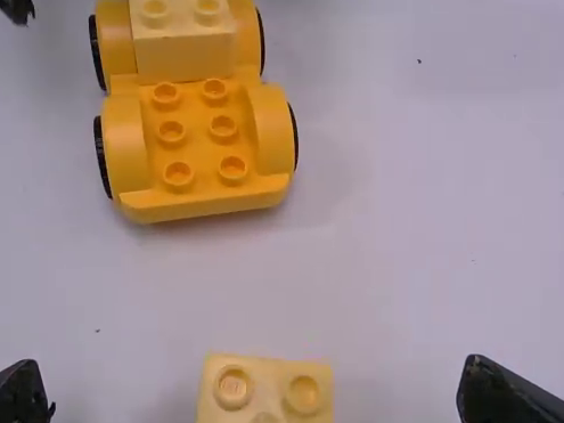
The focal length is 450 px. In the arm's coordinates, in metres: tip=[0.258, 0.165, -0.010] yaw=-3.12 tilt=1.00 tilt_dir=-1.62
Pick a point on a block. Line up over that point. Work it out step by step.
Block: pixel (264, 422)
Going straight down, the gripper lands at: (249, 390)
Offset right in the image ~ 0.004 m
Offset up in the image ~ -0.007 m
Image right, in the arm's axes = (cos(yaw), sin(yaw)) = (cos(-3.12), sin(-3.12)) = (-1.000, -0.022)
Image up, in the arm's axes = (-sin(yaw), cos(yaw)) = (0.022, -1.000)
Move = offset right * image right + offset up * image up = 0.004 * (-1.000, -0.022) + (-0.007) * (0.022, -1.000) = (-0.004, 0.007) m
New position = tip + move = (0.258, 0.165) + (-0.004, 0.007) = (0.254, 0.172) m
Length of the move = sqrt((-0.004)**2 + 0.007**2) = 0.008 m
Lined up already (within 0.02 m)? 0.008 < 0.02, so yes
